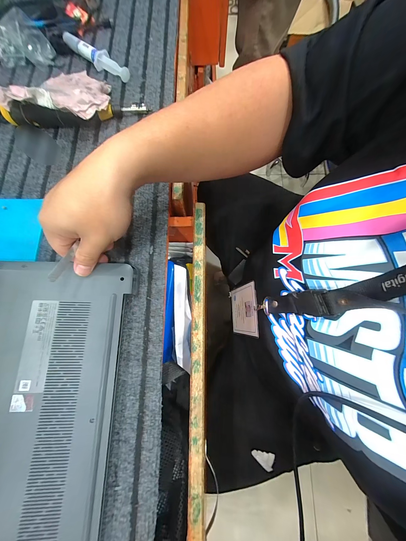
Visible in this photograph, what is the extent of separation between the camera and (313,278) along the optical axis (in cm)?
25.3

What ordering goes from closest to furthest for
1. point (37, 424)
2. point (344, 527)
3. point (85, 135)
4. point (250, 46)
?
point (37, 424), point (85, 135), point (250, 46), point (344, 527)

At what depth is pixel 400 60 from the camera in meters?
0.16

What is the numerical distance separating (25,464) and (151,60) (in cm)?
62.5

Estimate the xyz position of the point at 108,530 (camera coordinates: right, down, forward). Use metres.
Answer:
(-0.101, 0.278, 0.216)

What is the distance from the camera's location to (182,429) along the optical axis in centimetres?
29.8

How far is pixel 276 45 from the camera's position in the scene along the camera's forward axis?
66.9 cm

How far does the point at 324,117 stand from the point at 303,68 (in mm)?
61

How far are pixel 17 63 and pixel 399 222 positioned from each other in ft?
2.10

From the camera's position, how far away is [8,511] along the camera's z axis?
19.5 centimetres

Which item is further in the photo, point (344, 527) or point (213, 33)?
point (344, 527)

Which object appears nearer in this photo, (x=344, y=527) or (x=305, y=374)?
(x=305, y=374)

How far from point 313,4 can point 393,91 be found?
1.59 m

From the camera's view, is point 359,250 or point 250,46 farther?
point 250,46

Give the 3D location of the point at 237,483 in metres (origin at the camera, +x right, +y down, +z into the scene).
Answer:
(0.071, 0.438, 0.414)

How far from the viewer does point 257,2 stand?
540mm

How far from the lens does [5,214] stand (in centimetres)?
30.6

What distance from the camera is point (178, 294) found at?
33.6 centimetres

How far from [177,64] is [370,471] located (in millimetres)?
639

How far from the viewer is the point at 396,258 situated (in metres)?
0.18

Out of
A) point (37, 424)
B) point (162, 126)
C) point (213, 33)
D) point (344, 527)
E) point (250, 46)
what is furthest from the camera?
point (344, 527)

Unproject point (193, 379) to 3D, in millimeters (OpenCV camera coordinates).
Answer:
(-12, 137, 254)

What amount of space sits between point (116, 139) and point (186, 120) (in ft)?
0.23
